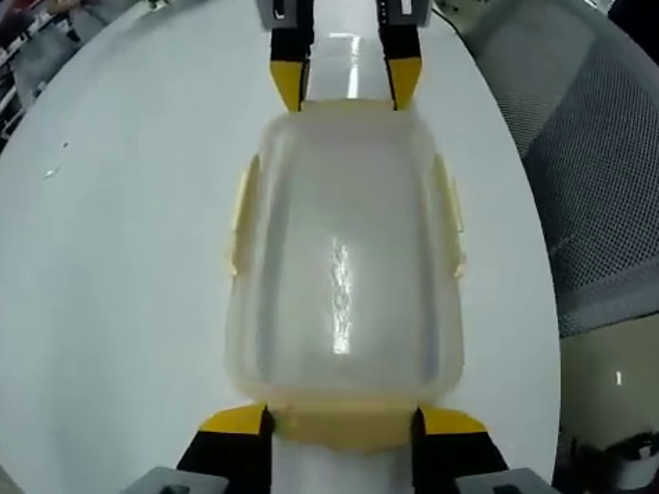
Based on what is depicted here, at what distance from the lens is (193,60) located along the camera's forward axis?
34.1cm

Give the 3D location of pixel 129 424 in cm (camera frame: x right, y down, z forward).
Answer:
(-16.0, 13.0, 15.6)

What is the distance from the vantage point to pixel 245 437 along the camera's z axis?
77 mm

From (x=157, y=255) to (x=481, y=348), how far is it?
0.249 metres

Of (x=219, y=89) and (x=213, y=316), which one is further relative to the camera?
(x=219, y=89)

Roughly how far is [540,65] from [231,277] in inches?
15.32

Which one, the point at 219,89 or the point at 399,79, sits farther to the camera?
the point at 219,89

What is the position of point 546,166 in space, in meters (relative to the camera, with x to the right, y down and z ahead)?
(0.213, -0.086, 0.228)

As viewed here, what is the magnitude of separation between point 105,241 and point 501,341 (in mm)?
342

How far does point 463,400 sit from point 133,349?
9.37 inches

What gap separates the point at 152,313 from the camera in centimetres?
19.0

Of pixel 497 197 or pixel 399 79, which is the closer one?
pixel 399 79

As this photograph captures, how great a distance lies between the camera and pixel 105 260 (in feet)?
0.701

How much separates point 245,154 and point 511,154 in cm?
24.1

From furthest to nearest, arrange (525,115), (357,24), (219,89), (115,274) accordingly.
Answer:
(357,24) > (219,89) > (525,115) > (115,274)

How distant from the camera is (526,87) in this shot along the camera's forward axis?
0.827 feet

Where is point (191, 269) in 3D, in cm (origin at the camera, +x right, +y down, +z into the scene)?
(-10.3, 1.5, 20.2)

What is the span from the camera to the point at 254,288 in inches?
6.88

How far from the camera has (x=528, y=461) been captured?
12.5cm

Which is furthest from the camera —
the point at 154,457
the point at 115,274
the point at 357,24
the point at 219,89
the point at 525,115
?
the point at 357,24

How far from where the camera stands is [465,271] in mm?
184

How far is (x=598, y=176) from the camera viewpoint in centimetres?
16.8

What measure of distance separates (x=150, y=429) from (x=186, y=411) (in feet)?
0.134
